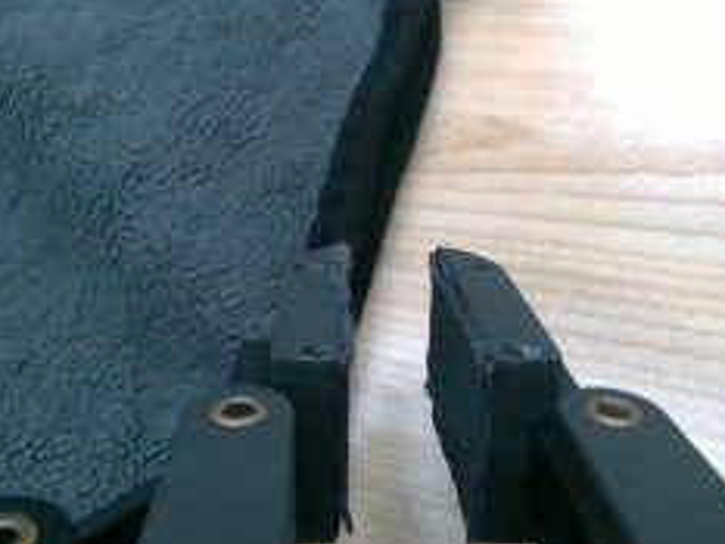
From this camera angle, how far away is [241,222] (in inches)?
5.93

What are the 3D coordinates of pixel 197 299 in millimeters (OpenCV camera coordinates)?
(-34, 6, 138)

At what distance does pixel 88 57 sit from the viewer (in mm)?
187

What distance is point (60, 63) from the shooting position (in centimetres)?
18.6

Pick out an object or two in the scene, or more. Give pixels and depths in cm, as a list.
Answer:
- towel [14, 203]: 17.4 cm

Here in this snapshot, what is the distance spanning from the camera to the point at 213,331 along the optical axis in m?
0.131

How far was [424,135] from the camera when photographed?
6.23 inches

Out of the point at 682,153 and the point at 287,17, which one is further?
the point at 287,17

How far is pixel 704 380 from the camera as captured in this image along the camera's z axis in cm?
11.9

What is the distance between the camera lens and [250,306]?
13.2 cm

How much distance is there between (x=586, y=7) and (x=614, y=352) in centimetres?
9.3

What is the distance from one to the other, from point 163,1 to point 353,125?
87 mm

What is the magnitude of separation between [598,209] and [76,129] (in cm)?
13.1

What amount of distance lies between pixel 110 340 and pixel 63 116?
7.2 cm

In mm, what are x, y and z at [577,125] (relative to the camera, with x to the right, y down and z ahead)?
(47, -32, 152)

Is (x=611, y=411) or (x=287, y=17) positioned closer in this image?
(x=611, y=411)

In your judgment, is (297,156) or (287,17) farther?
(287,17)

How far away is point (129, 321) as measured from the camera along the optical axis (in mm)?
142
